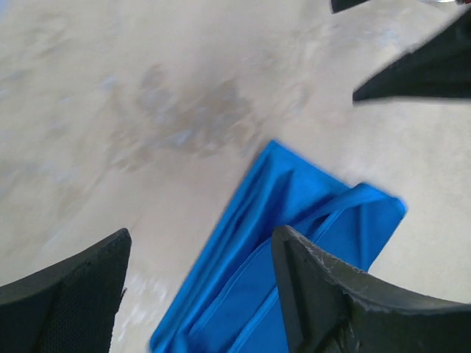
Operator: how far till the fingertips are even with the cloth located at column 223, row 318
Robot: 3.3 cm
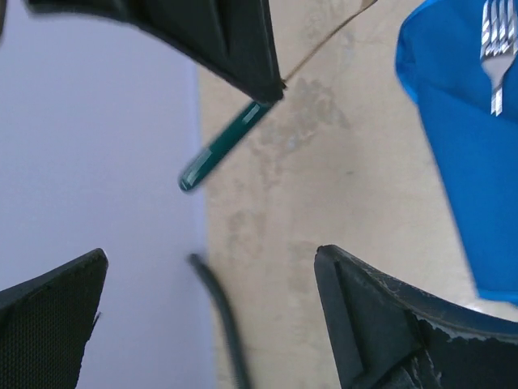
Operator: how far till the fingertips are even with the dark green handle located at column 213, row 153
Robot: 7.8 cm
